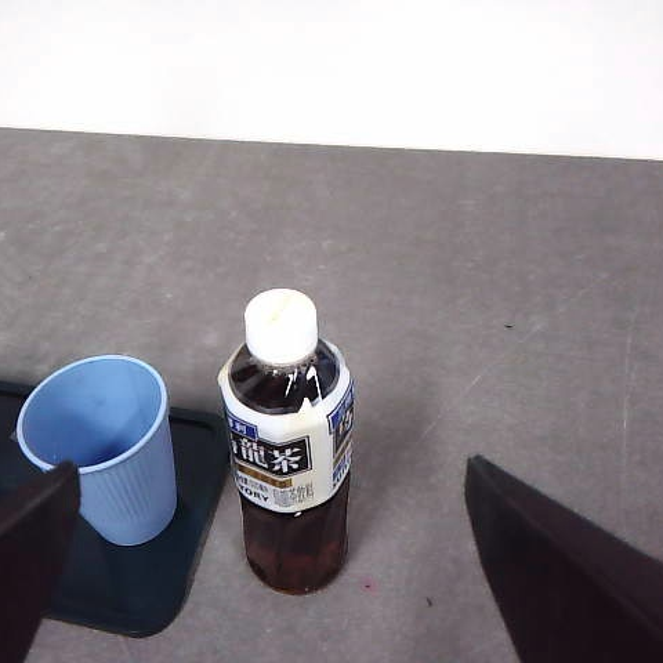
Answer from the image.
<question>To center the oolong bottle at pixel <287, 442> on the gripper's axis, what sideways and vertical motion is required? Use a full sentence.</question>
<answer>Aligning the claw with the oolong bottle at pixel <287, 442> in gripper coordinates takes 0.6 cm right and 7.2 cm down.</answer>
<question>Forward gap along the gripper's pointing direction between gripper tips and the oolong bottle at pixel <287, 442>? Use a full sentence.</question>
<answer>The remaining forward travel before the fingers are even with the oolong bottle at pixel <287, 442> is 13.0 cm.</answer>
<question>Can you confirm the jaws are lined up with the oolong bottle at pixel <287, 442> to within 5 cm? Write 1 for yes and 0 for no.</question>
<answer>0</answer>
